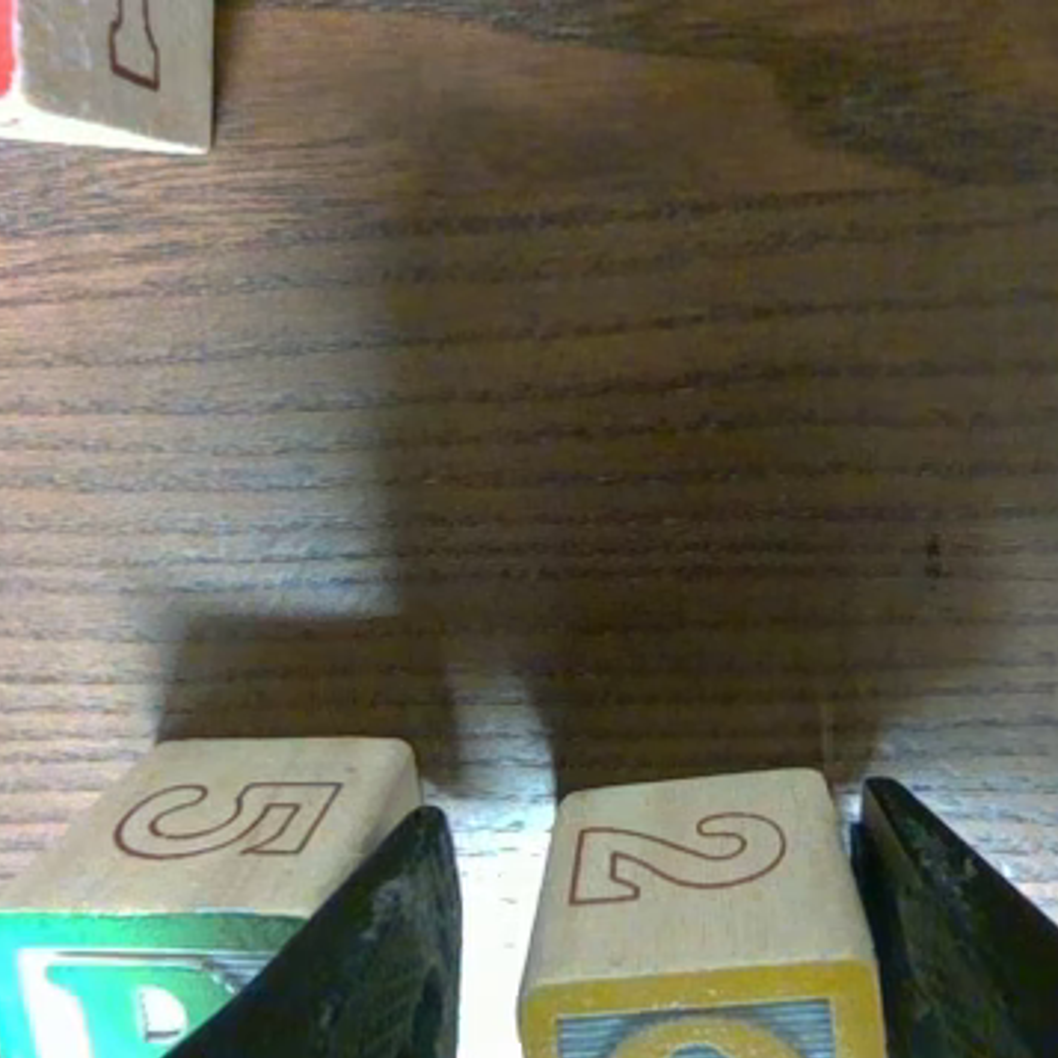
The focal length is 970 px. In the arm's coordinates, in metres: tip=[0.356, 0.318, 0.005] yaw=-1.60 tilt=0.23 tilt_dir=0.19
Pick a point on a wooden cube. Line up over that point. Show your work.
Wooden cube: at (703, 935)
Spot straight below the gripper: (628, 881)
Gap right in the image ≈ 0.007 m
Gap up in the image ≈ 0.005 m (measured parallel to the ground, though from here the point appears below the landing spot)
Image right, in the arm's axes = (cos(yaw), sin(yaw)) = (cos(-1.60), sin(-1.60)) = (-0.029, -1.000)
Image up, in the arm's axes = (-sin(yaw), cos(yaw)) = (1.000, -0.029)
Move = gap right × image right + gap up × image up = 0.007 × (-0.029, -1.000) + 0.005 × (1.000, -0.029) = (0.005, -0.007) m
Goal = tip + move = (0.356, 0.318) + (0.005, -0.007) = (0.361, 0.311) m
Length of the move = √(0.005² + (-0.007)²) = 0.009 m
Already lined up (within 0.02 m)? 0.009 < 0.02, so yes
